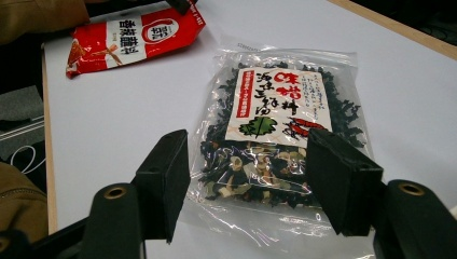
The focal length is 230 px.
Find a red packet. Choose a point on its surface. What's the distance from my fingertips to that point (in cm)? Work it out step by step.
Where the fingertips would meet: pixel (246, 147), depth ≈ 11.2 cm
Red packet: pixel (113, 43), depth ≈ 36.9 cm
Forward = object depth − fingertip depth = 36.9 − 11.2 = 25.7 cm
Right of the fingertips ≈ -19.0 cm
Down from the fingertips ≈ -14.6 cm
Distance = √(forward² + right² + down²) = √(25.7² + (-19.0)² + (-14.6)²) = 35.1 cm
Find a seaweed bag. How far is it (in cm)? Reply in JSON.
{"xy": [282, 93], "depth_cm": 25.7}
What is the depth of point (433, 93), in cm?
27.9
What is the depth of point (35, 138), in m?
1.125
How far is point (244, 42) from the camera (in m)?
0.362
